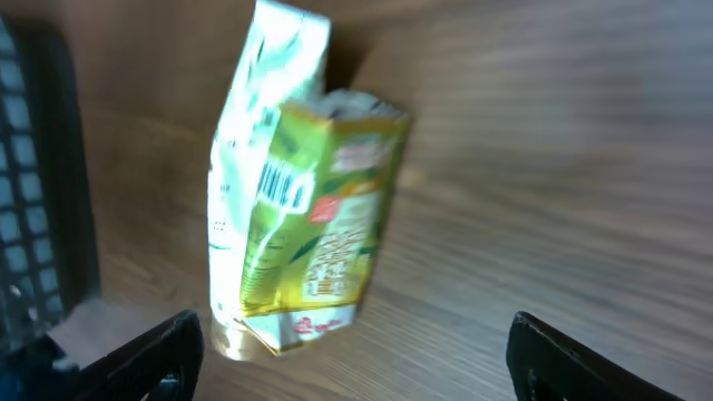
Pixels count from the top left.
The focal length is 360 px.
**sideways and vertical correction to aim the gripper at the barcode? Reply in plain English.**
About 0.032 metres to the left and 0.007 metres up.

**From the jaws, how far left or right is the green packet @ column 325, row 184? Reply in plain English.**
0.013 metres to the left or so.

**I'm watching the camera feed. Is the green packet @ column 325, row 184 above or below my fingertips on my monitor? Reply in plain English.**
The green packet @ column 325, row 184 appears above the fingertips in the 2D image.

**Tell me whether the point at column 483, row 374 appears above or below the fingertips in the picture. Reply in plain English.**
In the picture, the point at column 483, row 374 is below the fingertips.

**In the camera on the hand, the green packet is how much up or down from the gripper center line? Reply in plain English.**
0.007 metres up in the tool frame.

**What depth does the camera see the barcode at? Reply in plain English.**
Around 0.167 metres.

